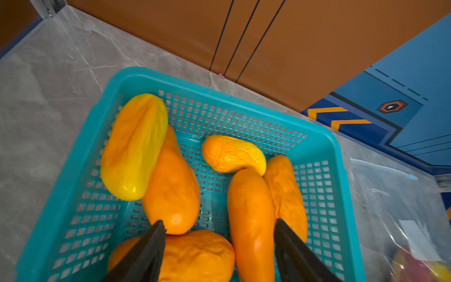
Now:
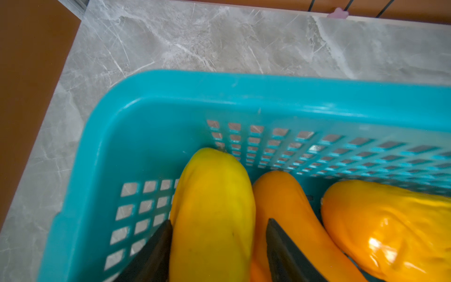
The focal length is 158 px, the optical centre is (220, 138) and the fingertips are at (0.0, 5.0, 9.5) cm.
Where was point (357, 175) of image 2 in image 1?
[215, 132]
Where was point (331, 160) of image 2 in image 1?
[203, 119]
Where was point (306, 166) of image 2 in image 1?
[196, 126]
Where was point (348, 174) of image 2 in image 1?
[212, 131]
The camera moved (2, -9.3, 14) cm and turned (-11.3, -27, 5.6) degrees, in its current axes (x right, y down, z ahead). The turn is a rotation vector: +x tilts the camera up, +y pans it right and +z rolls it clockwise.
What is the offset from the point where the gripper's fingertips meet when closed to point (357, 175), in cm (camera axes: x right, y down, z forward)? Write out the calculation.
Same point in image 1: (215, 132)
Lens distortion: small
With the camera's turn undone = (215, 132) rotated by (11.3, 27, -5.6) degrees = (293, 94)
Shift in y = 94 - 175 = -81 px
Pixels from centre = 94 - 138 = -44 px
Depth = (focal length · move down - pixels from centre · move ahead) / shift = (158 · (-9.3) - (-44) · 14) / (-81) = (-1469.4 - (-616)) / (-81) = -853.4 / (-81) = 10.5 cm
Right of the camera ≈ 9.1 cm
Down from the camera ≈ 2.3 cm
Offset = (right, down, depth) - fingertips = (9.1, 2.3, 10.5) - (0.0, 5.0, 9.5) = (9.1, -2.7, 1.0) cm
Would the fingertips close on that exact spot? no
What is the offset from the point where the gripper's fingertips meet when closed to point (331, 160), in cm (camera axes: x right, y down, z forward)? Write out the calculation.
Same point in image 1: (203, 119)
Lens distortion: small, but non-square pixels can throw off triangulation
Estimated depth ≈ 9.3 cm
Right of the camera = (x - centre x) · depth / focal length = (331 - 220) · 9.3 / 158 = 6.5 cm
Down from the camera = (y - centre y) · depth / focal length = (160 - 138) · 9.3 / 158 = 1.3 cm
Offset = (right, down, depth) - fingertips = (6.5, 1.3, 9.3) - (0.0, 5.0, 9.5) = (6.5, -3.7, -0.2) cm
Would the fingertips close on that exact spot? no
